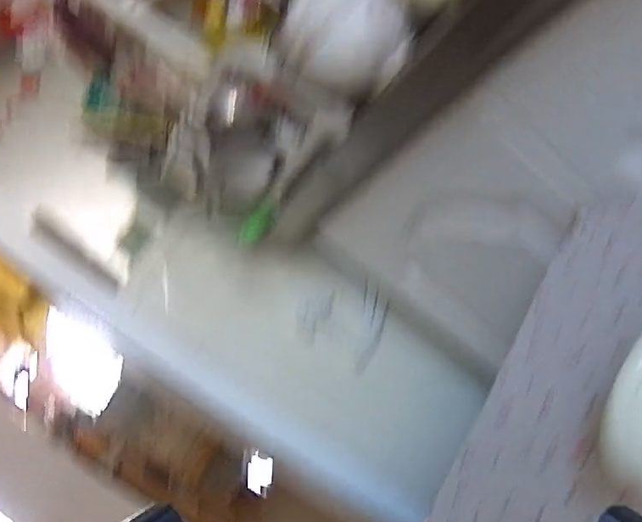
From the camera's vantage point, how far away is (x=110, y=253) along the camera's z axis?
782 millimetres

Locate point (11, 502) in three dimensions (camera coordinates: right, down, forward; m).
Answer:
(-1.285, 0.917, 2.218)

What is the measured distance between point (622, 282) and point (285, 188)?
1.386 ft

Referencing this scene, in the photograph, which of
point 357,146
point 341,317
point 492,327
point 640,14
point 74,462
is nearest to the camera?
point 640,14

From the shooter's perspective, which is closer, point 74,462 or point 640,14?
point 640,14

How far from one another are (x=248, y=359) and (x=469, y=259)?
324 mm

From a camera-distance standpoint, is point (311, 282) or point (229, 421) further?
point (311, 282)

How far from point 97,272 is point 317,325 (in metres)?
0.301

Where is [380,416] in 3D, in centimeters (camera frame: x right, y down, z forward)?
(8.0, 21.1, 84.6)

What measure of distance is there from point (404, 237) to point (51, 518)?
223.6 cm

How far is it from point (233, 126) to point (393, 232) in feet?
0.671

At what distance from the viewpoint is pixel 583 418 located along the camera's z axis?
1.023ft

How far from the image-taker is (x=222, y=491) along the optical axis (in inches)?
103.38

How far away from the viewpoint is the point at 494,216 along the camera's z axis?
56.4 centimetres

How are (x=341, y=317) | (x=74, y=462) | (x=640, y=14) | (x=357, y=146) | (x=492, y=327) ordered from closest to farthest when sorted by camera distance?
(x=640, y=14), (x=357, y=146), (x=492, y=327), (x=341, y=317), (x=74, y=462)

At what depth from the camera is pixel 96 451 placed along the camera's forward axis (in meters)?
2.573

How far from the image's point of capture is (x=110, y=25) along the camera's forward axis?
0.617m

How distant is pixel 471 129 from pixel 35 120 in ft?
1.909

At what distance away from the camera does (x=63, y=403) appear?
117.94 inches

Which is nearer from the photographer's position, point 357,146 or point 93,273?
point 357,146

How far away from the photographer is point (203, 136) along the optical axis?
61.7 centimetres

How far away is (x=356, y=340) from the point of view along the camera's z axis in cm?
86.4

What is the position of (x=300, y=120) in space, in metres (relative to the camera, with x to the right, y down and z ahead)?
(-0.021, -0.137, 0.611)
